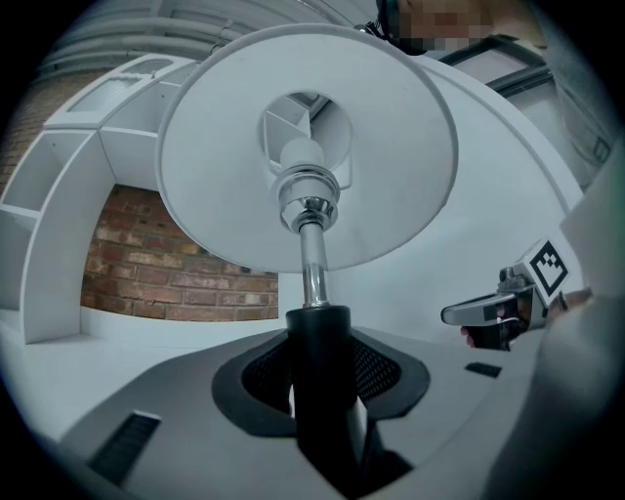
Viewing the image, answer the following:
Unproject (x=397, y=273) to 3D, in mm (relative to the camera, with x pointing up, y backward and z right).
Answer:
(-88, -524, 324)

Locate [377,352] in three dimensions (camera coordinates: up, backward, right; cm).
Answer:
(-5.1, -6.3, 3.2)

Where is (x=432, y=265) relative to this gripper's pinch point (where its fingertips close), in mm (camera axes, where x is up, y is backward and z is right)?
(6, -319, 398)

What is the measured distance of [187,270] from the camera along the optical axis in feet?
1.390

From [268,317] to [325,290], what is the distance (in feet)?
1.862

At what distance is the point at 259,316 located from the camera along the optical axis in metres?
0.541

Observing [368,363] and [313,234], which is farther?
[313,234]

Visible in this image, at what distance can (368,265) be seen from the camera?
2.075 feet

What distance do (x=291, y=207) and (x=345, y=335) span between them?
0.092 metres

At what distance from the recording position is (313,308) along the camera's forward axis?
85mm

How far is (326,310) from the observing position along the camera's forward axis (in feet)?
0.275

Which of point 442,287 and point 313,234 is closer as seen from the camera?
point 313,234

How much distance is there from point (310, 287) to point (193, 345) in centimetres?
50.2

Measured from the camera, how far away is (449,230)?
0.393 meters

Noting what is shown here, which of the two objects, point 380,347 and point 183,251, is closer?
point 380,347

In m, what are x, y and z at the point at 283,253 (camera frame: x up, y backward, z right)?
(-0.002, -0.149, -0.031)

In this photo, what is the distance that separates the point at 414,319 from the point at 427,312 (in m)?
0.052

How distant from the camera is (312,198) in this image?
0.100m

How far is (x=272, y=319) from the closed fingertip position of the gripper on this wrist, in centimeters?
48.8

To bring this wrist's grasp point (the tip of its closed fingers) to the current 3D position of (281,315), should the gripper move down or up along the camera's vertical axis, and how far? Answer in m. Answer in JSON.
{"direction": "down", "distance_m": 0.192}

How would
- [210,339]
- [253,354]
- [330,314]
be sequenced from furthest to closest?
[210,339]
[330,314]
[253,354]

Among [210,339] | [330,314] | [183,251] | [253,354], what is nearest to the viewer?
[253,354]

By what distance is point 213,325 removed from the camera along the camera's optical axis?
1.266 feet

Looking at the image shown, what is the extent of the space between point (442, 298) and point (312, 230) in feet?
1.752

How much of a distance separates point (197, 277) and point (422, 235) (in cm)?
82.5

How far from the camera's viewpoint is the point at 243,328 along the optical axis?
17.44 inches

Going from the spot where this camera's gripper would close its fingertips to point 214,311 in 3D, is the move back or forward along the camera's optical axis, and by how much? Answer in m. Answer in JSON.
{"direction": "forward", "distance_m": 0.337}
